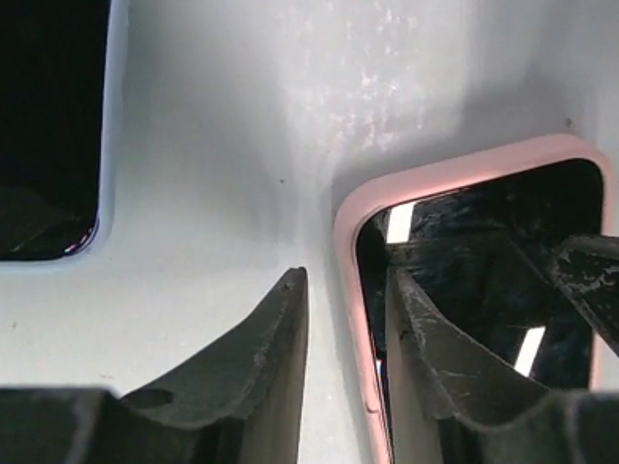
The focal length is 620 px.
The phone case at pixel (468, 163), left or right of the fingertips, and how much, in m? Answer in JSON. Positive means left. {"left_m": -0.031}
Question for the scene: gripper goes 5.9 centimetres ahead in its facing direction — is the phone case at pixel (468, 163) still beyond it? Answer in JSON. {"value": false}
